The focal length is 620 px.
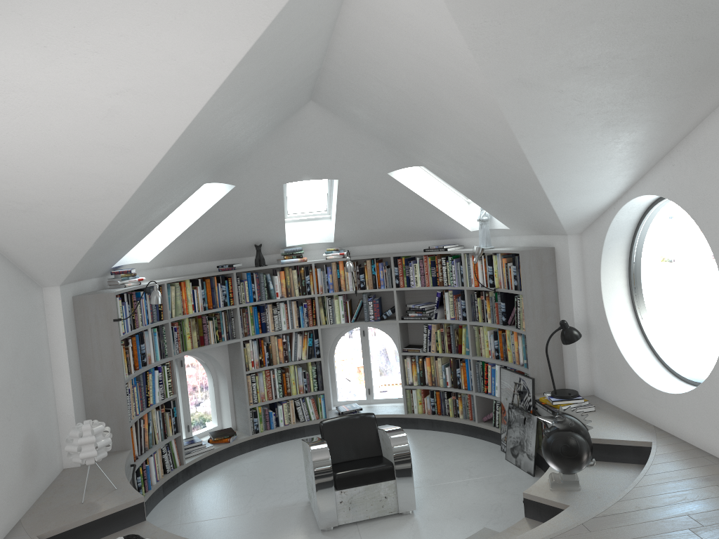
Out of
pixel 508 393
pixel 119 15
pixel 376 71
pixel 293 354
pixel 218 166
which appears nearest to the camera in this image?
pixel 119 15

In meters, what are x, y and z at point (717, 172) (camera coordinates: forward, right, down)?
(3.85, 2.22, -0.48)

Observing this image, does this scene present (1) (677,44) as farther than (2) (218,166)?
No

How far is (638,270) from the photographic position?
761 inches

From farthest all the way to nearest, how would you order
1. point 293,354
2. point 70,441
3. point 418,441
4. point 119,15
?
point 293,354 > point 418,441 > point 70,441 > point 119,15

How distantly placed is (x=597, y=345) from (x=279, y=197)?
3431 mm

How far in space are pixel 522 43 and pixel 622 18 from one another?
1.52 feet

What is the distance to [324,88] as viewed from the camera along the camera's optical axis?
4.87 m

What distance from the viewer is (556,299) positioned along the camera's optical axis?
19.3ft

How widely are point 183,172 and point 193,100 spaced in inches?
54.7

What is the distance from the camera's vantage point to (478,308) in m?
6.62

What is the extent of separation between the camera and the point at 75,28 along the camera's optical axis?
8.07ft

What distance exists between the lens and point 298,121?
18.4ft

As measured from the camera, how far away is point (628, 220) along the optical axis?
5.13 metres

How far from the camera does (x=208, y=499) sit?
19.2 feet

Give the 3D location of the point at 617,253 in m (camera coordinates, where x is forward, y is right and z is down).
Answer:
(5.32, 2.21, 0.02)

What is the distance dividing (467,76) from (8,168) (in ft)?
8.13

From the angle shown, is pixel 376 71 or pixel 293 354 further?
pixel 293 354

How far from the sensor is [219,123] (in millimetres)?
3670

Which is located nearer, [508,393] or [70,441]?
[70,441]

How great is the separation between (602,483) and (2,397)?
406 cm

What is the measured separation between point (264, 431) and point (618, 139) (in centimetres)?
500

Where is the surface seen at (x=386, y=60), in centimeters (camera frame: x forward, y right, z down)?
(360, 16, -110)
